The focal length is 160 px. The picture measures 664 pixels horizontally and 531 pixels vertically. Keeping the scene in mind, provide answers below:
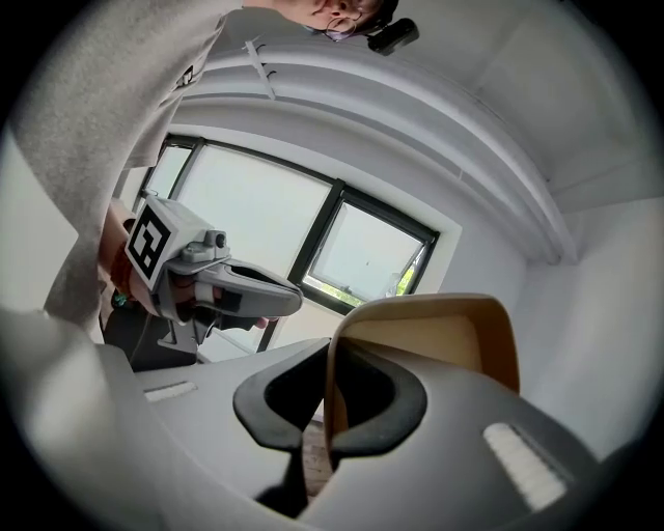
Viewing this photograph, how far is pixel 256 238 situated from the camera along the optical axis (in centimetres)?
122.0

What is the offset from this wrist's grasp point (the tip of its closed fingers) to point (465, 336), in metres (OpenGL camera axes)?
(0.135, -0.019, -0.010)

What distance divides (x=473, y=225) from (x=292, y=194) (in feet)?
4.548

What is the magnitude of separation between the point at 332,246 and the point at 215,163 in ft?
4.862

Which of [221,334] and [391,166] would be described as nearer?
[391,166]

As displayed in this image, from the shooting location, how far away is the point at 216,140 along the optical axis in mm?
1085

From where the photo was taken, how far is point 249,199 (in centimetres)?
121.1

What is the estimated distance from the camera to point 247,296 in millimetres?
122

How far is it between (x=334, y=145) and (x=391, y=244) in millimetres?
874

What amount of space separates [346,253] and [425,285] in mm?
697

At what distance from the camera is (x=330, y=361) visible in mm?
92

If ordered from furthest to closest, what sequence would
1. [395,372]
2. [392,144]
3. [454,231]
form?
[454,231] > [392,144] > [395,372]

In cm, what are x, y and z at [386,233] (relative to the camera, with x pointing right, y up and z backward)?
(45.2, 24.2, -126.7)

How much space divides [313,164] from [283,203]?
0.395 metres

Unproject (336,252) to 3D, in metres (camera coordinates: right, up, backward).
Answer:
(0.034, 0.088, -1.368)

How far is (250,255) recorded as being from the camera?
48.21 inches

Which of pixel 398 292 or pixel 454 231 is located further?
pixel 398 292

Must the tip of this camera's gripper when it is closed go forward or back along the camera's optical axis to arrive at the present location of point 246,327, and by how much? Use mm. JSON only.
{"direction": "forward", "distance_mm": 60}

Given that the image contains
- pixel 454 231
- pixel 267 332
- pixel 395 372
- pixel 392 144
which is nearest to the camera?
pixel 395 372

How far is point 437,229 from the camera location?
41.60 inches

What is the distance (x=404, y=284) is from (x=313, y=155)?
1210 mm

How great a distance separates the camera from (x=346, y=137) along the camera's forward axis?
85.4 centimetres

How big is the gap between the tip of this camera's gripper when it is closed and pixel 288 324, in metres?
1.287

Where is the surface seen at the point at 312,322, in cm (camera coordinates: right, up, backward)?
(-16.7, -49.7, -125.0)

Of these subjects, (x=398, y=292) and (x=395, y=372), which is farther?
(x=398, y=292)

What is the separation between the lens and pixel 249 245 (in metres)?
1.224

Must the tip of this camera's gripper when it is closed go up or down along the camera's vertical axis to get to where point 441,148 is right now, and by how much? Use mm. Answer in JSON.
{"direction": "up", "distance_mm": 689}
